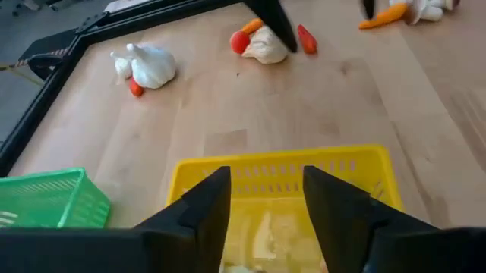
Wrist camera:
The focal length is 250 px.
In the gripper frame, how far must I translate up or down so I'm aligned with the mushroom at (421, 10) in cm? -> up by 9.8
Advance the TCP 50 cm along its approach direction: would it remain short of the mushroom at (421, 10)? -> Nope
